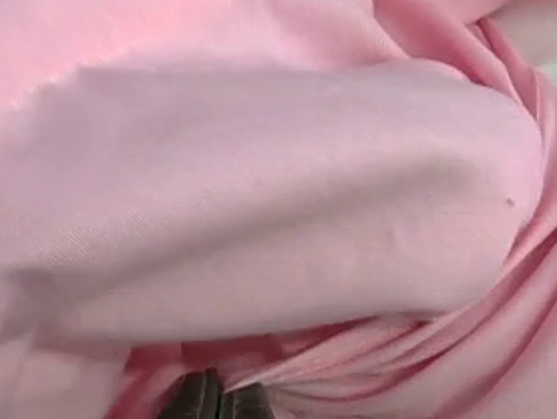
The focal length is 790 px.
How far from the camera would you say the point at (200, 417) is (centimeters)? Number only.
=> 11.3
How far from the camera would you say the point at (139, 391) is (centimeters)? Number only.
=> 13.2
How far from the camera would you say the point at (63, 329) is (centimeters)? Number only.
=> 11.8
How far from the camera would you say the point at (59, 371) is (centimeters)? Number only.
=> 12.3
